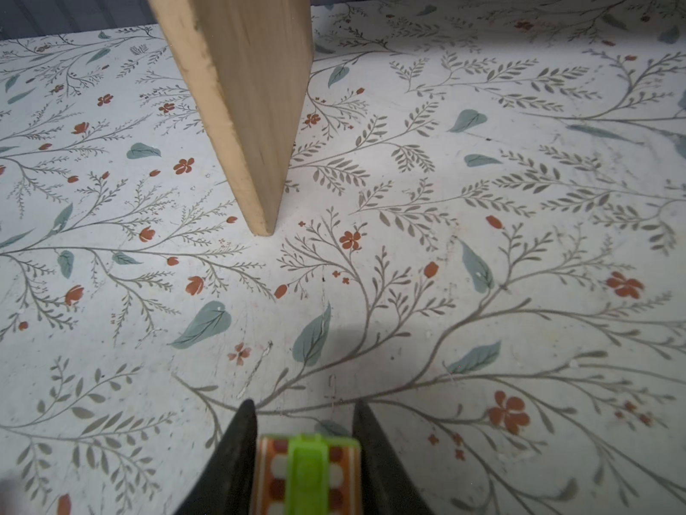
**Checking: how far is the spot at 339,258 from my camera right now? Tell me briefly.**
Its depth is about 17.2 centimetres.

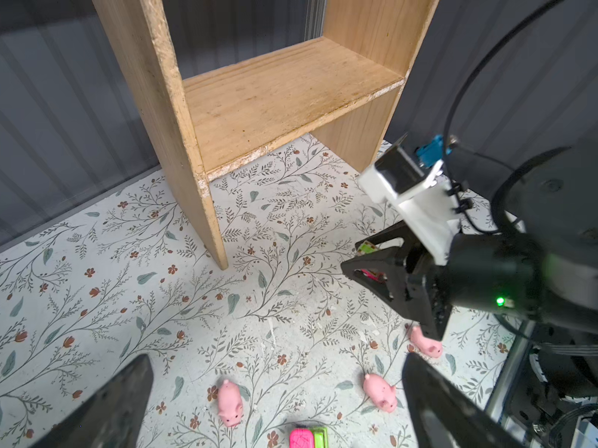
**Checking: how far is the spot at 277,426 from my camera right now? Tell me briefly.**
Its depth is about 33.0 centimetres.

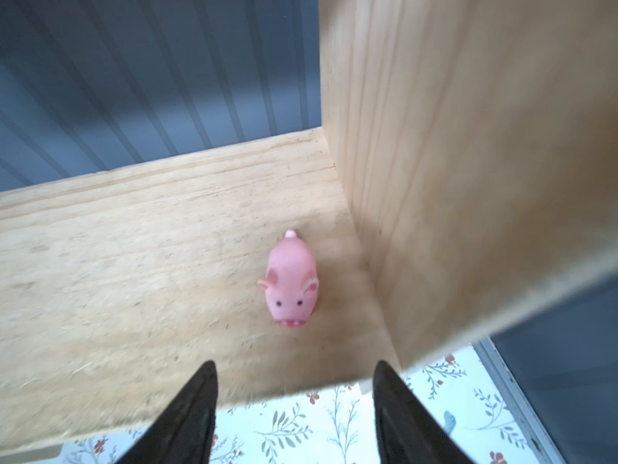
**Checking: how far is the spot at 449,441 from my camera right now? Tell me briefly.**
Its depth is about 6.5 centimetres.

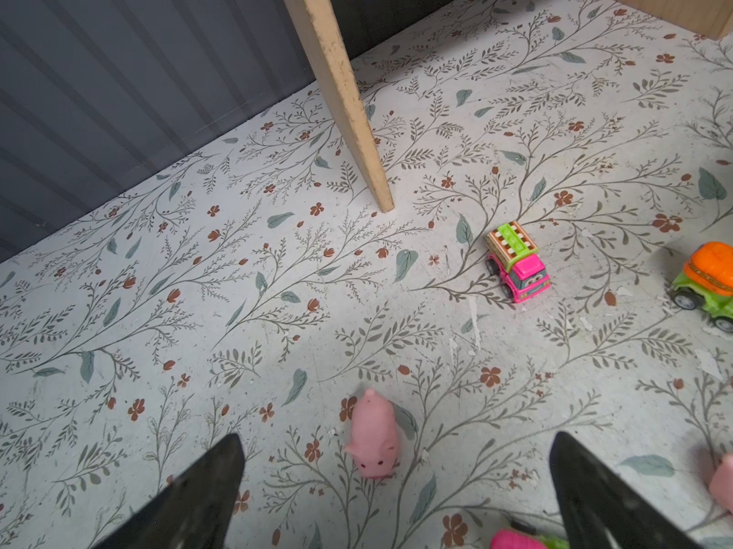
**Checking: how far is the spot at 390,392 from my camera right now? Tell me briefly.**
Its depth is about 22.7 centimetres.

